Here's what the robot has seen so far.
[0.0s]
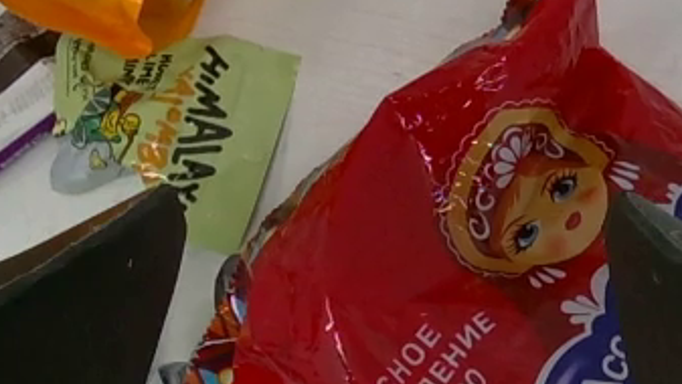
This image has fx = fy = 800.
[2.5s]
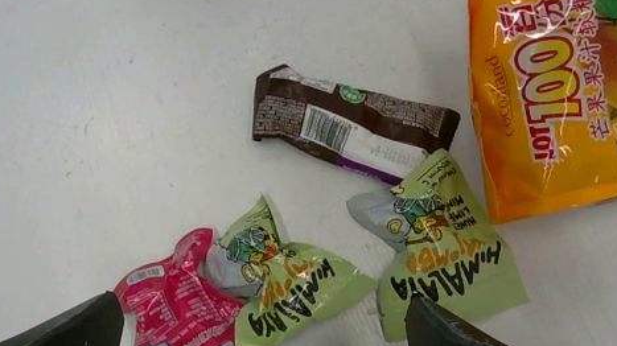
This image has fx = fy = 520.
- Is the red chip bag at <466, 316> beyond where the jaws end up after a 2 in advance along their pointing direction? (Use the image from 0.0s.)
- No.
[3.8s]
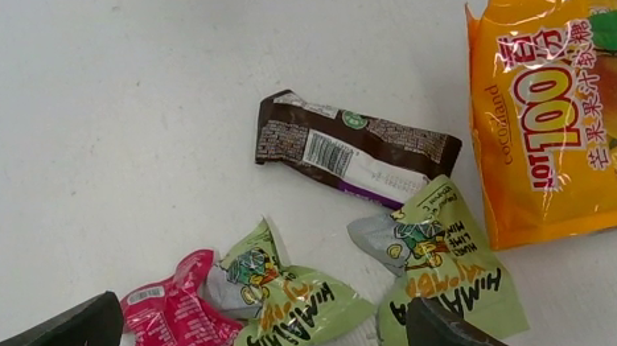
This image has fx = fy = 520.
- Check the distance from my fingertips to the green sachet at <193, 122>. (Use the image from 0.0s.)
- That's about 7.7 in.
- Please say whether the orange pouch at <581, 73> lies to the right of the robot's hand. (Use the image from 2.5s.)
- Yes.
